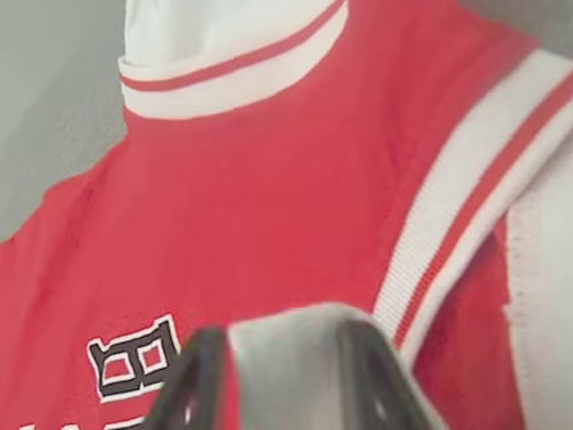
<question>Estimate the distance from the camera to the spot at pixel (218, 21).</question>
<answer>9.0 inches</answer>
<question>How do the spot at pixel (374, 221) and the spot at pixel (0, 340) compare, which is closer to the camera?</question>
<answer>the spot at pixel (374, 221)</answer>
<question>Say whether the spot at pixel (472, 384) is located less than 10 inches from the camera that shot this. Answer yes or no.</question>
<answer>yes</answer>
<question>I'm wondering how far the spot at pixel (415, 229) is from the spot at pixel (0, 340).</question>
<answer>9.8 inches</answer>
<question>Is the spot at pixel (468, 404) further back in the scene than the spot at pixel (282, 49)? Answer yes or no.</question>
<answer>no</answer>
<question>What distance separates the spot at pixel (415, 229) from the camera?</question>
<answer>5.8 inches</answer>
